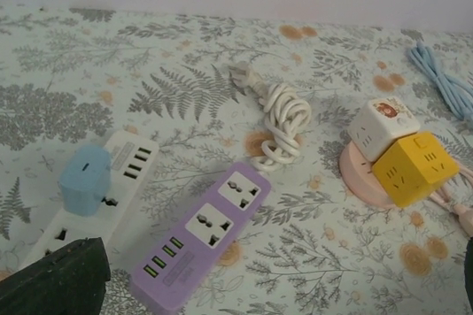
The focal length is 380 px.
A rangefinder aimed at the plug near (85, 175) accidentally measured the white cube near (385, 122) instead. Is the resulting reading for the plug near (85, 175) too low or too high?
Too high
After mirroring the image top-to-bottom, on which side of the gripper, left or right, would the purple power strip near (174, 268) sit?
Left
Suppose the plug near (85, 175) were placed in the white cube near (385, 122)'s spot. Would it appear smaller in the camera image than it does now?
Yes
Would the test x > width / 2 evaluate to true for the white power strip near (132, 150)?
No
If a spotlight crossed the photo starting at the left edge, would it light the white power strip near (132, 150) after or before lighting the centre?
Before
